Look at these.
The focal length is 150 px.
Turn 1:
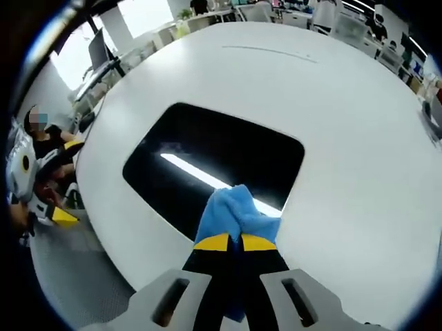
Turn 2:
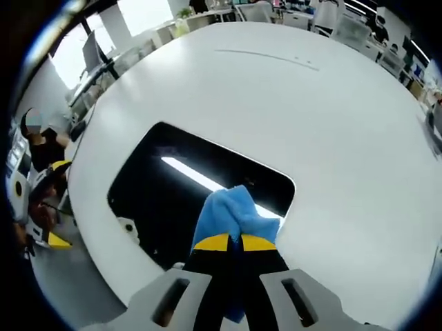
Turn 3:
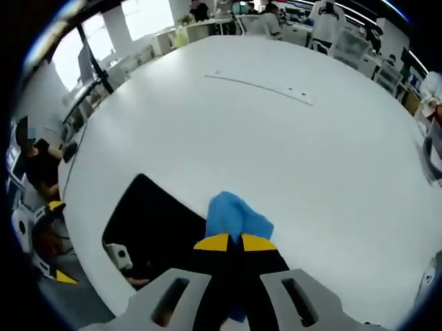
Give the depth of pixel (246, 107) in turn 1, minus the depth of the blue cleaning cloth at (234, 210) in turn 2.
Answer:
9.0 centimeters.
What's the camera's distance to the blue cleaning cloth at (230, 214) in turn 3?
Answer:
12.2 centimeters.
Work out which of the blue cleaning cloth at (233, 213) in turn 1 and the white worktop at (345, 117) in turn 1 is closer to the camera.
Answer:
The blue cleaning cloth.
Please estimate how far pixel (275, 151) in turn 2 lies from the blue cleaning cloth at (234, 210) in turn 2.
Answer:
9.2 centimeters.
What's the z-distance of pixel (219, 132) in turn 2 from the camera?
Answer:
19.4 centimeters.
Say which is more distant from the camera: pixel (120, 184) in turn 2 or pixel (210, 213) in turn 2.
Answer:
Pixel (120, 184) in turn 2.
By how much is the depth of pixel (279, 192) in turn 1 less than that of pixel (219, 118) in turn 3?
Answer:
11.1 centimeters.
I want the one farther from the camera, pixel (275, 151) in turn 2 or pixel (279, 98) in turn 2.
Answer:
Pixel (279, 98) in turn 2.
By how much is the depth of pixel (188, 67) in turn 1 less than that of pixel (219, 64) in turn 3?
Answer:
7.4 centimeters.
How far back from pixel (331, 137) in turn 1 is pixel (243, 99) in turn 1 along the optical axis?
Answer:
5.2 centimeters.
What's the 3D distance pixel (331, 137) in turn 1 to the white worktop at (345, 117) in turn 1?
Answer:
6.7 centimeters.
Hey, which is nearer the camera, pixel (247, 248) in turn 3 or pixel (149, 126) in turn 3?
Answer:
Pixel (247, 248) in turn 3.
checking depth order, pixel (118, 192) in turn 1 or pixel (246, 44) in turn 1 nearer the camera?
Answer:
Pixel (118, 192) in turn 1.
